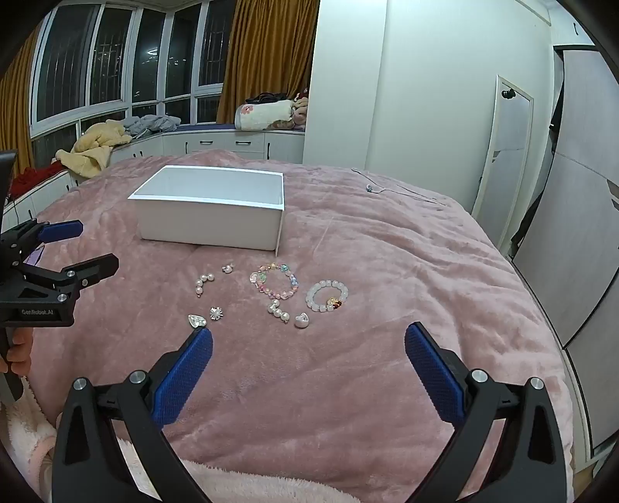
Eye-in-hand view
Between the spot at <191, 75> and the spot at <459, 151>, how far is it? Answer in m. 2.73 m
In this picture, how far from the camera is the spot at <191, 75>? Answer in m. 1.83 m
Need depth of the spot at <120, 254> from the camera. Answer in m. 0.34 m
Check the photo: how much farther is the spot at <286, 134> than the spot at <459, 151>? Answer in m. 0.39 m
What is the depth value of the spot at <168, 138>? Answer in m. 1.71 m
